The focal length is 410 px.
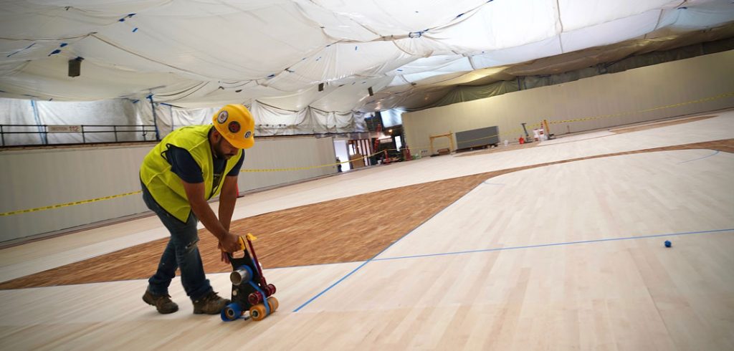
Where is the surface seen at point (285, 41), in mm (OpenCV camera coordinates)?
(-2287, -3779, 11516)

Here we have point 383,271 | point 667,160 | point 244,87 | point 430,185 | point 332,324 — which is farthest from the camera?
point 244,87

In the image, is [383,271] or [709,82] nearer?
[383,271]

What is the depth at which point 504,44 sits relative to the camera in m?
15.1

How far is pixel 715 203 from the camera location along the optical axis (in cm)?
305

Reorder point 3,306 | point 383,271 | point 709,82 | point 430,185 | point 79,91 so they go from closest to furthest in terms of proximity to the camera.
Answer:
1. point 383,271
2. point 3,306
3. point 430,185
4. point 79,91
5. point 709,82

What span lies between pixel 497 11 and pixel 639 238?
11424mm

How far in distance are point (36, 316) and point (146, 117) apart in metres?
14.3

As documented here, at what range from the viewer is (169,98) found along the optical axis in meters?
15.0

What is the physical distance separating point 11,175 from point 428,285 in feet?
44.3

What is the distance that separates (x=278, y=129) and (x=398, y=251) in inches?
748

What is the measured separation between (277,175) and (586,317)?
19027 millimetres

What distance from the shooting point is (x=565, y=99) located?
85.0 ft

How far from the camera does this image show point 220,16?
374 inches

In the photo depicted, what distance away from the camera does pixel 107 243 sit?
702 cm

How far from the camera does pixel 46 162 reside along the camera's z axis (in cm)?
1198

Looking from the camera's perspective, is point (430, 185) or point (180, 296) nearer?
point (180, 296)

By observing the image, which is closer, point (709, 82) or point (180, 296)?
point (180, 296)

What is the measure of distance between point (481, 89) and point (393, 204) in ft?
81.9

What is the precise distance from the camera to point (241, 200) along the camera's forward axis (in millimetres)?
13023

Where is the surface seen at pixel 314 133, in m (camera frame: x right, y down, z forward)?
(-3.04, -2.42, 23.61)

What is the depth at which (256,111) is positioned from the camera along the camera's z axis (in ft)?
65.2

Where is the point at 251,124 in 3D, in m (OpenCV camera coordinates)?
(-0.61, -0.27, 2.17)
